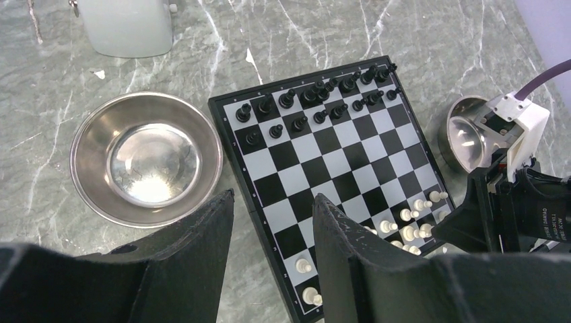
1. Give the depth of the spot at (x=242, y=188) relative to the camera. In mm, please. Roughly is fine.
Approx. 338 millimetres.
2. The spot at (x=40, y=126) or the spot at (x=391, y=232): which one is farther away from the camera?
The spot at (x=391, y=232).
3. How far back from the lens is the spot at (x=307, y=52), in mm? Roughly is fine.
Approx. 416 millimetres.
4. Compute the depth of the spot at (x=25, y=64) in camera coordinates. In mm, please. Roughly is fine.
Approx. 305 millimetres.
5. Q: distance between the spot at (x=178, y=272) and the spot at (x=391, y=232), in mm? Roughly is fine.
Approx. 352 millimetres.
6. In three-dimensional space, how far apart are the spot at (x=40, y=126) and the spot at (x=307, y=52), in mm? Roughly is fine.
Approx. 332 millimetres.
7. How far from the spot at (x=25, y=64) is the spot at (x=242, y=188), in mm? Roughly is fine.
Approx. 264 millimetres.
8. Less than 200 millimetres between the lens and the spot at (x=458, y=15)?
No.
